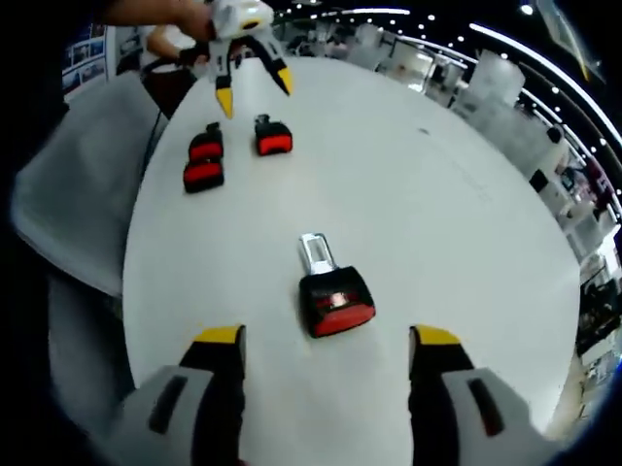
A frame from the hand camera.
Quick one: depth of the point at x=319, y=403 (mm)?
116
Compute the depth of the point at x=481, y=227 in camera coordinates. Use mm.
249
Is the point at x=169, y=186 nearer than 400 millimetres to the camera or not?
Yes.
is the point at x=241, y=124 more distant from the lens than the point at x=284, y=264
Yes.
